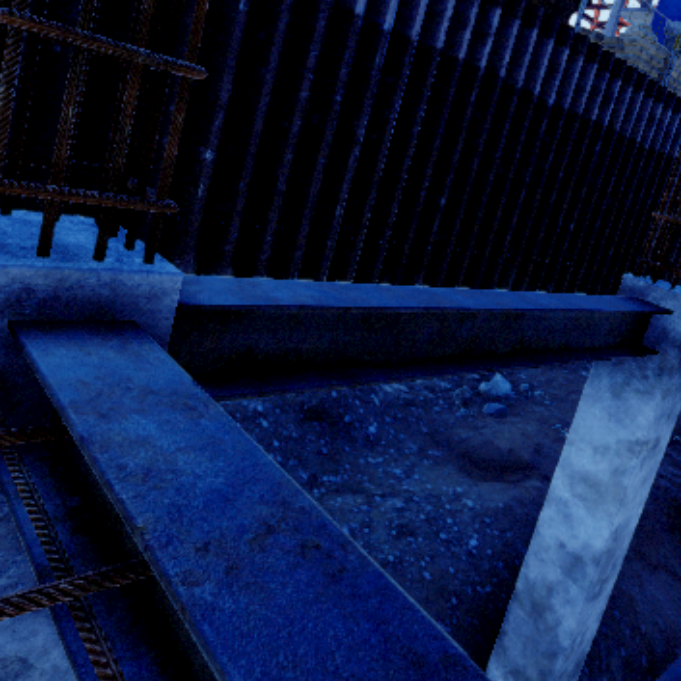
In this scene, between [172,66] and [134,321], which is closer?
[172,66]

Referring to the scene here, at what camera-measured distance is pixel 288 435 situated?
8006 millimetres

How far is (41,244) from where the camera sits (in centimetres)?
165

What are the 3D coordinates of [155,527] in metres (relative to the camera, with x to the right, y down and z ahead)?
(-0.29, 0.29, 1.05)

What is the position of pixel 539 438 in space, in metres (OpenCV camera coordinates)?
(3.06, 1.43, 9.72)

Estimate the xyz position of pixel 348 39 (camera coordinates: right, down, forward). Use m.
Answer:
(0.10, -3.62, 6.93)

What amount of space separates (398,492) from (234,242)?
142 inches

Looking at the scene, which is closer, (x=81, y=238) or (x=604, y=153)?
(x=81, y=238)

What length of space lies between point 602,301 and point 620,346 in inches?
24.6

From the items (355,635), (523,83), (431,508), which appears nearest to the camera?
(355,635)

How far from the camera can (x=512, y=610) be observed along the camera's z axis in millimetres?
6247

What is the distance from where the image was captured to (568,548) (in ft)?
18.9

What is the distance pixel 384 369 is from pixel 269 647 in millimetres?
2179

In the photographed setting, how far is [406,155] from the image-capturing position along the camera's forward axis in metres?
8.30

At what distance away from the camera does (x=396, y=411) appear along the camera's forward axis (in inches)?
369

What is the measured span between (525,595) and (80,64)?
6.01 m

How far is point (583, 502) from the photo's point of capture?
18.5 feet

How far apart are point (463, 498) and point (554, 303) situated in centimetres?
478

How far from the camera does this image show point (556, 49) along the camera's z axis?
376 inches

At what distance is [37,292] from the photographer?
1.63 m

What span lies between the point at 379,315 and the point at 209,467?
1783 mm

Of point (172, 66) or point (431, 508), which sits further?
point (431, 508)

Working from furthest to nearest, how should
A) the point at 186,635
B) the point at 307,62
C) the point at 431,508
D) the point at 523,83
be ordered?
the point at 523,83
the point at 431,508
the point at 307,62
the point at 186,635
